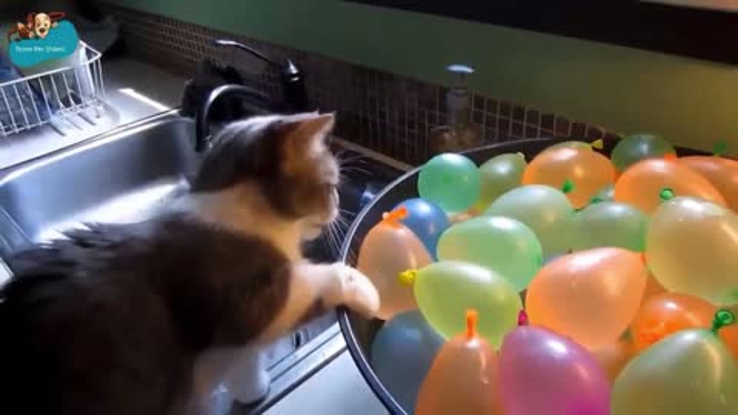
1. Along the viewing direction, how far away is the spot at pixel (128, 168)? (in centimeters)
112.3 centimeters.
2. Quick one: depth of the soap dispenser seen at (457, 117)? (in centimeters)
84.4 centimeters.
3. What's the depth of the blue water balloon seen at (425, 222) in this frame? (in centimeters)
69.4 centimeters.
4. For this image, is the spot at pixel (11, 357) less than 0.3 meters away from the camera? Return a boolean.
False
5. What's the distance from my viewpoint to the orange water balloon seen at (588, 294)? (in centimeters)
57.2 centimeters.
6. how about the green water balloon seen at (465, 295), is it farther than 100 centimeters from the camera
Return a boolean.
False
